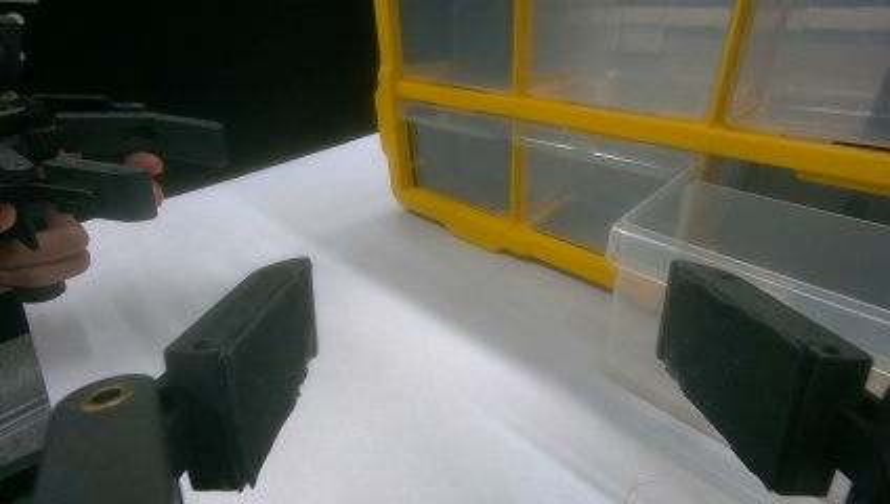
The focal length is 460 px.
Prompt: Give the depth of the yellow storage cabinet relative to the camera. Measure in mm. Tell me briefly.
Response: The yellow storage cabinet sits 305mm from the camera.

